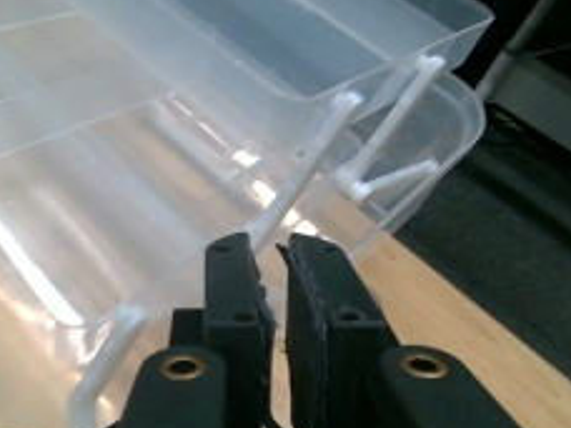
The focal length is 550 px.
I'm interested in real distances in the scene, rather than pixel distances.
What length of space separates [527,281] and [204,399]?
1.581 m

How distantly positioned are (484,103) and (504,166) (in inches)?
12.99

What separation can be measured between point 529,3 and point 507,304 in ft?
3.126

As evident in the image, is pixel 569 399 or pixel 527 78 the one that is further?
pixel 527 78

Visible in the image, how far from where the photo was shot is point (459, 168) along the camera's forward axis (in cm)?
175.9

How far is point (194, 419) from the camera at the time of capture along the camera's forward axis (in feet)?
0.192

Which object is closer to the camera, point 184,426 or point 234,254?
point 184,426

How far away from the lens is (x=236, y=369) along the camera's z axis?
78 millimetres

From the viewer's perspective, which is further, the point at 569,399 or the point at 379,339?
the point at 569,399

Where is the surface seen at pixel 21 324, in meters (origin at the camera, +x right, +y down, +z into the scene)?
(-0.148, 0.062, 0.288)

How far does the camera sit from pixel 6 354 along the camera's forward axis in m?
0.274

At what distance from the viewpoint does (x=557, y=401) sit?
15.04 inches

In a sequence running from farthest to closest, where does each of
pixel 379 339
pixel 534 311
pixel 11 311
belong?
pixel 534 311
pixel 11 311
pixel 379 339

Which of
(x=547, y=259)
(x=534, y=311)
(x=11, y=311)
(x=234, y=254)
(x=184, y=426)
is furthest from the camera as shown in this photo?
(x=547, y=259)

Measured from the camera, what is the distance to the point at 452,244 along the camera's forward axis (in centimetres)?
151.1

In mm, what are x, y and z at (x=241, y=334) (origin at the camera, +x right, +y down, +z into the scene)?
(-6, 17, 78)

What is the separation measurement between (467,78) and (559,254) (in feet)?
2.328

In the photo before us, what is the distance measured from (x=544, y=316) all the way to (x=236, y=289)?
59.48 inches

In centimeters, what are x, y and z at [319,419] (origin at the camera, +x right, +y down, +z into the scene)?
(0.5, 3.1, 8.1)

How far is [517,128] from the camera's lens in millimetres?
1958

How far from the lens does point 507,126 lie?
1960mm

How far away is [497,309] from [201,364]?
1.442 meters

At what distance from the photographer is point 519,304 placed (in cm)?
143.2
